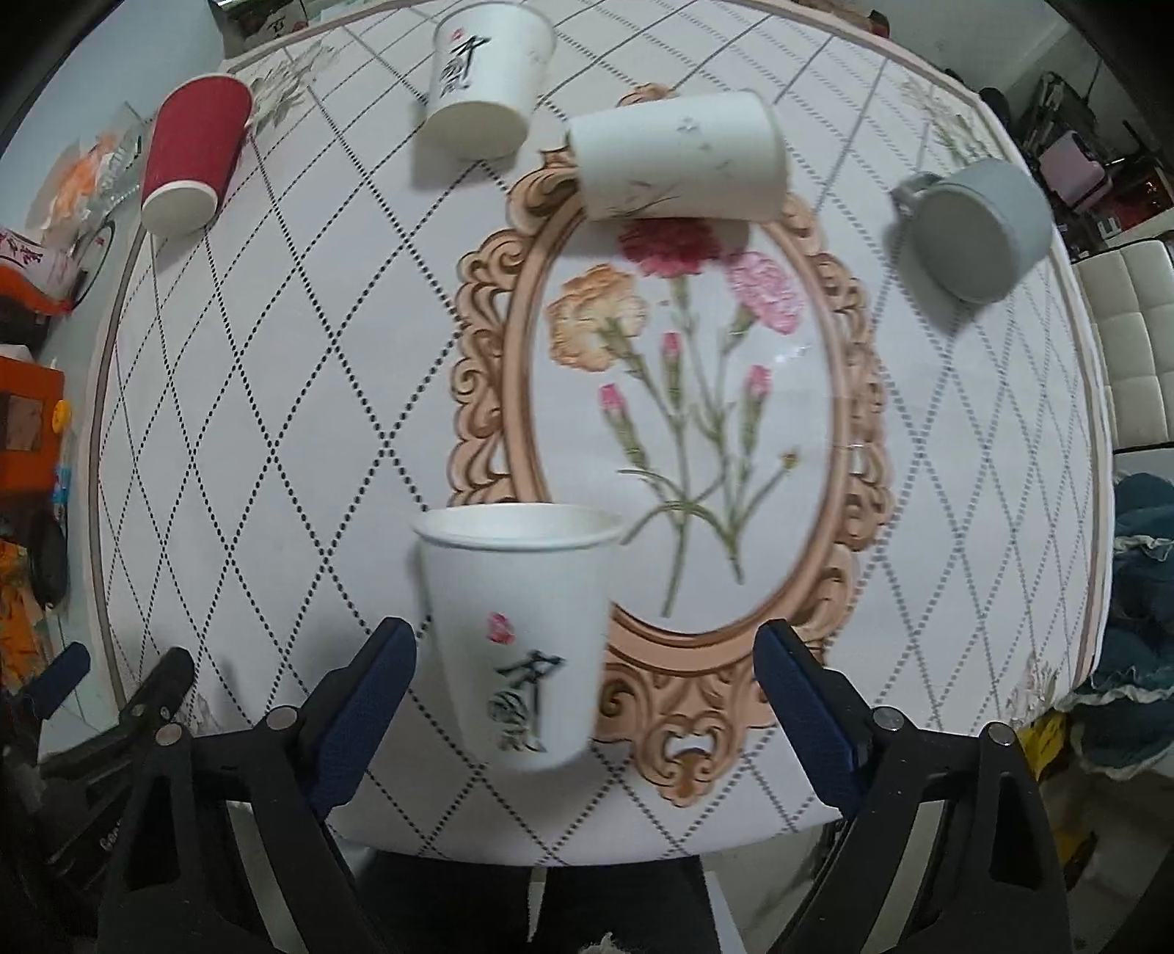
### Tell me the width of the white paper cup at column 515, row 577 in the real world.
roughly 5.6 cm

